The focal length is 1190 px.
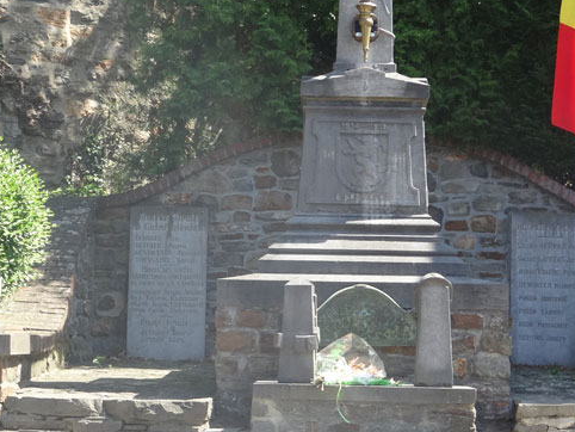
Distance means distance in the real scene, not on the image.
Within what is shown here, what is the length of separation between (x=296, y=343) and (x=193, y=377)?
2.36 metres

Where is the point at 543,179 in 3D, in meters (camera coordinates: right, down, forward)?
(2.38, -0.34, 11.11)

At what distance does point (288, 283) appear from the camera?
22.7 ft

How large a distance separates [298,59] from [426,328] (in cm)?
545

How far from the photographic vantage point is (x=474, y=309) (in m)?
7.58

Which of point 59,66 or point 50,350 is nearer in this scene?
point 50,350

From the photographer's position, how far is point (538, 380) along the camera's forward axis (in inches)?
363

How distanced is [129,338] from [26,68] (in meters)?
3.44

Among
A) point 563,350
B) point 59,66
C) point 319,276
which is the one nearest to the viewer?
point 319,276

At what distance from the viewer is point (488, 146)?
11.8 m

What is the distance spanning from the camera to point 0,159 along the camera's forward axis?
351 inches

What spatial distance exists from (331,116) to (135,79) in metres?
4.51

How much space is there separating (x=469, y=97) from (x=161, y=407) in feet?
18.2

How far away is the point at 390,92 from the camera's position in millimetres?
8172

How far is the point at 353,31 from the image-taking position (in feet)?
27.6

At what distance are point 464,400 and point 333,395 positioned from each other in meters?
0.73

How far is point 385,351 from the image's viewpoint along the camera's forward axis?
24.3ft

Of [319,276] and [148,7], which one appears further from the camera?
[148,7]

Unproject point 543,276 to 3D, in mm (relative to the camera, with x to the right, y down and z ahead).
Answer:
(2300, 538, 10798)

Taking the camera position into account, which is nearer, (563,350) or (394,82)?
(394,82)

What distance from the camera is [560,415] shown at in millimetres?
7507

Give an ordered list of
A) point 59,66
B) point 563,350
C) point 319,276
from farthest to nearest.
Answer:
point 59,66, point 563,350, point 319,276

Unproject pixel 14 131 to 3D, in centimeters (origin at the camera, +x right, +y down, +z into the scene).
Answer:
(-286, -88, 1239)
